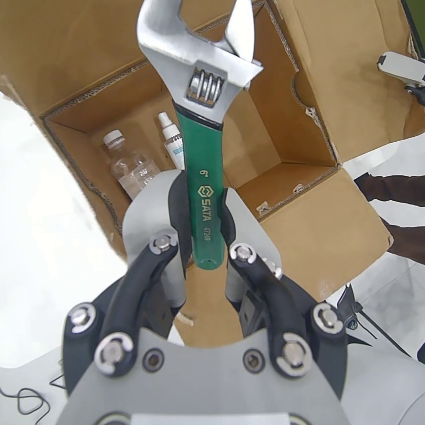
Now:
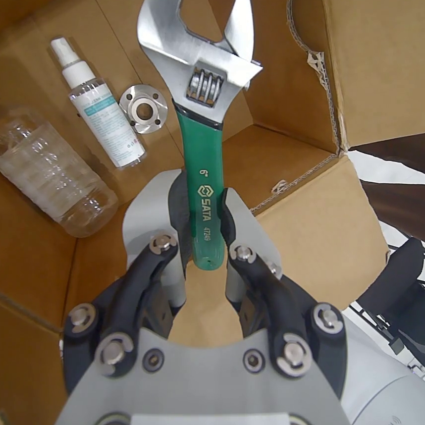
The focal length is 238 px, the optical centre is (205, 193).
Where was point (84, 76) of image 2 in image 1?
[174, 132]
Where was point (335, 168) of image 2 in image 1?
[336, 176]
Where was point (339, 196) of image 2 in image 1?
[341, 194]
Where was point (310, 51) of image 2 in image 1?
[306, 107]
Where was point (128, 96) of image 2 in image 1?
hidden
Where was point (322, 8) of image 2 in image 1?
[308, 85]
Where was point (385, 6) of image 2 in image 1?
[342, 80]
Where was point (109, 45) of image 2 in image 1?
hidden
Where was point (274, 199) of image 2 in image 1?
[293, 197]
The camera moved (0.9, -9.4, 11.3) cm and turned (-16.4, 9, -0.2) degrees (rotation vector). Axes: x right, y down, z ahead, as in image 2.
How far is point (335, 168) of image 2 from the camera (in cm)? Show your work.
Same point in image 1: (336, 176)
Lens distortion: small
Without the rotation = (336, 176) rotated by (16.4, -9, 0.2) degrees = (297, 108)
Parallax in y = 108 - 168 = -60 px
Pixels from centre = 108 - 193 = -85 px
Depth = (focal length * move down - pixels from centre * move ahead) / parallax = (238 * (-9.4) - (-85) * 11.3) / (-60) = (-2237.2 - (-960.5)) / (-60) = -1276.7 / (-60) = 21.3 cm
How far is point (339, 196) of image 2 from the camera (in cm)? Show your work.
Same point in image 1: (341, 194)
Lens distortion: small
Without the rotation = (341, 194) rotated by (16.4, -9, 0.2) degrees = (299, 127)
Parallax in y = 127 - 196 = -69 px
Pixels from centre = 127 - 193 = -66 px
Depth = (focal length * move down - pixels from centre * move ahead) / parallax = (238 * (-9.4) - (-66) * 11.3) / (-69) = (-2237.2 - (-745.8)) / (-69) = -1491.4 / (-69) = 21.6 cm
